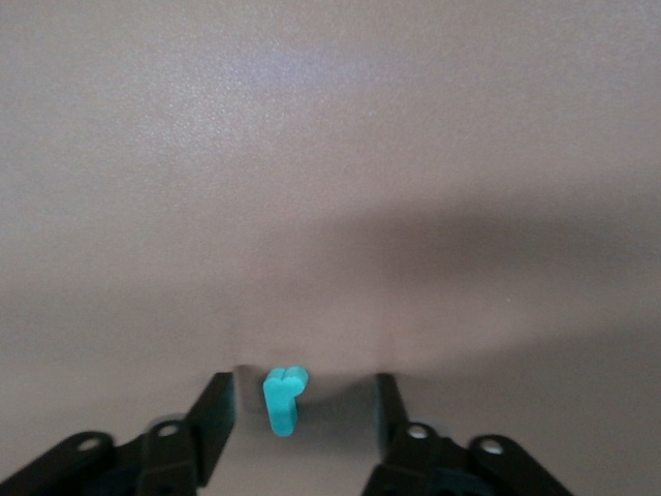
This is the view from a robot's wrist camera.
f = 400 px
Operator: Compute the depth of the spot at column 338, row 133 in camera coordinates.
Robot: around 14.0 cm
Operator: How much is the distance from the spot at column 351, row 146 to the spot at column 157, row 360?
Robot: around 11.8 cm
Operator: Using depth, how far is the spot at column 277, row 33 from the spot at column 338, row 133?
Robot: around 4.0 cm
